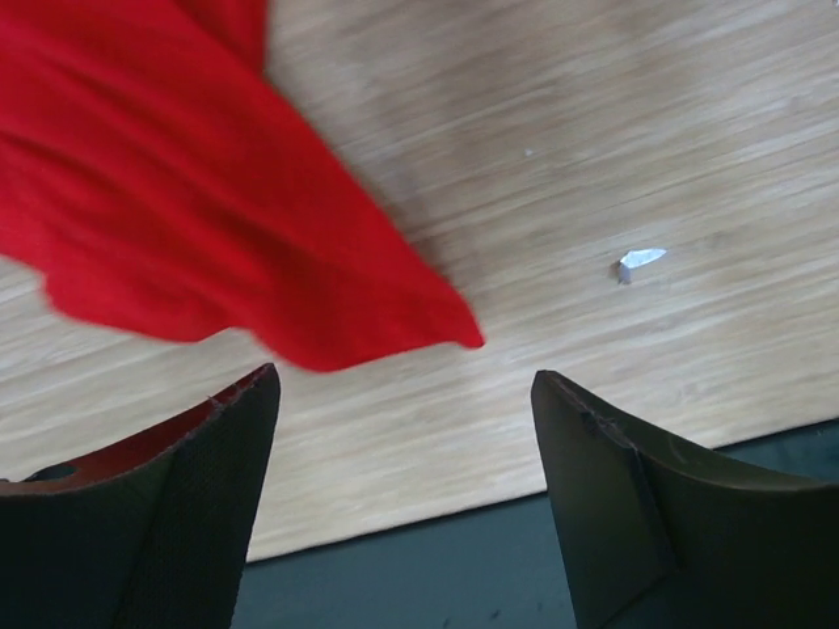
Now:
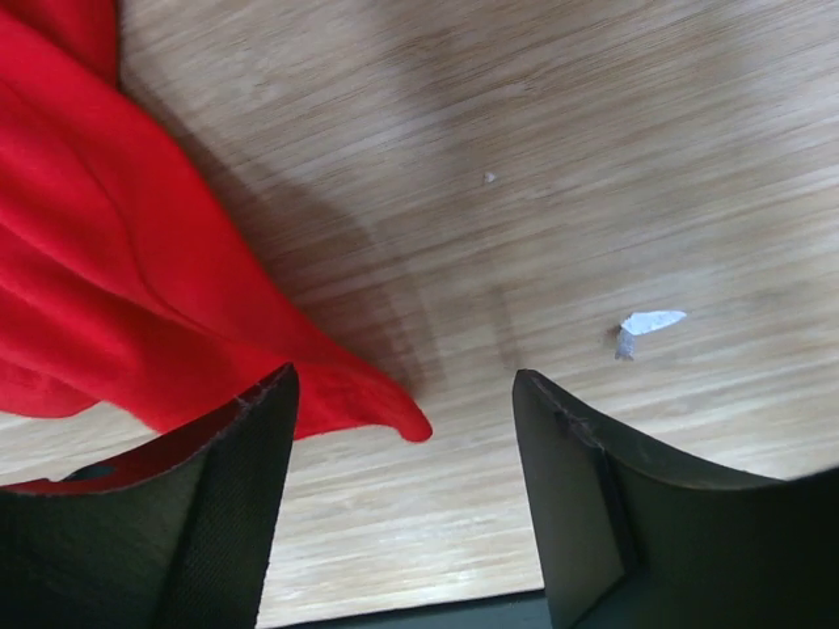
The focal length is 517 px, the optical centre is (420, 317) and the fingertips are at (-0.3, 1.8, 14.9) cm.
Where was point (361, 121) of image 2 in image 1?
[438, 112]
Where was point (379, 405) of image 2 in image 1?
[445, 327]
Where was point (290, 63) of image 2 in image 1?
[390, 71]
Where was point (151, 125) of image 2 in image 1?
[288, 110]
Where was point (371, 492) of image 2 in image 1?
[430, 405]
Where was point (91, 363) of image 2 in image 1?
[239, 286]
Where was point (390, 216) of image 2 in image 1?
[457, 181]
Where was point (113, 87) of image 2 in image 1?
[267, 84]
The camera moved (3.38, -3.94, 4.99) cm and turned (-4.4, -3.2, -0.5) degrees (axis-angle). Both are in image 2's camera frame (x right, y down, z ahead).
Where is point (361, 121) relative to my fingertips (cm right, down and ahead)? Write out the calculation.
In image 1: (438, 112)
Lens distortion: small
With the camera's turn undone = (438, 112) rotated by (4.4, 3.2, 0.5) degrees = (470, 64)
Parallax in x = 470 - 361 = 109 px
Pixels from centre = 470 - 420 = 50 px
Depth = (focal length · move right - pixels from centre · move ahead) / parallax = (517 · 3.38 - 50 · 4.99) / 109 = (1747.46 - 249.5) / 109 = 1497.96 / 109 = 13.7 cm
Right of the camera = (x - centre x) · depth / focal length = (361 - 420) · 13.7 / 517 = -1.6 cm
Down from the camera = (y - centre y) · depth / focal length = (121 - 317) · 13.7 / 517 = -5.2 cm
From the fingertips = (right, down, depth) - fingertips = (-1.6, -5.2, 13.7) - (-0.3, 1.8, 14.9) = (-1.3, -7.0, -1.2) cm
Is that point where the fingertips would close? no
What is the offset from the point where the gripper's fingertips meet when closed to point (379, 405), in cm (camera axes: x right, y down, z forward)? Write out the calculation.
In image 1: (445, 327)
Lens distortion: small
With the camera's turn undone = (445, 327) rotated by (4.4, 3.2, 0.5) degrees = (474, 288)
Parallax in y = 288 - 405 = -117 px
Pixels from centre = 288 - 317 = -29 px
Depth = (focal length · move down - pixels from centre · move ahead) / parallax = (517 · (-3.94) - (-29) · 4.99) / (-117) = (-2036.98 - (-144.71)) / (-117) = -1892.27 / (-117) = 16.2 cm
Right of the camera = (x - centre x) · depth / focal length = (379 - 420) · 16.2 / 517 = -1.3 cm
Down from the camera = (y - centre y) · depth / focal length = (405 - 317) · 16.2 / 517 = 2.8 cm
From the fingertips = (right, down, depth) - fingertips = (-1.3, 2.8, 16.2) - (-0.3, 1.8, 14.9) = (-1.0, 1.0, 1.3) cm
Is that point where the fingertips would close? maybe
